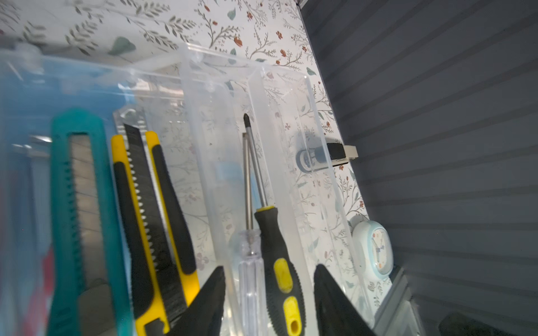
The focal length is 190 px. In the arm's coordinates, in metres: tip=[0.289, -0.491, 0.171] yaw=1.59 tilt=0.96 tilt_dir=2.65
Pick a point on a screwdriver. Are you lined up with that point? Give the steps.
Screwdriver: pixel (284, 299)
Going straight down, the gripper lands at: (232, 268)
Offset right in the image ≈ 0.028 m
Offset up in the image ≈ -0.018 m
Image right, in the arm's axes = (cos(yaw), sin(yaw)) = (cos(1.59), sin(1.59)) = (-0.019, 1.000)
Image up, in the arm's axes = (-sin(yaw), cos(yaw)) = (-1.000, -0.019)
Move = offset right × image right + offset up × image up = 0.028 × (-0.019, 1.000) + (-0.018) × (-1.000, -0.019) = (0.017, 0.028) m
Target = tip + move = (0.289, -0.491) + (0.017, 0.028) = (0.306, -0.463) m
Length of the move = √(0.017² + 0.028²) = 0.033 m
Lined up (within 0.02 m)? 0.033 ≥ 0.02, so no
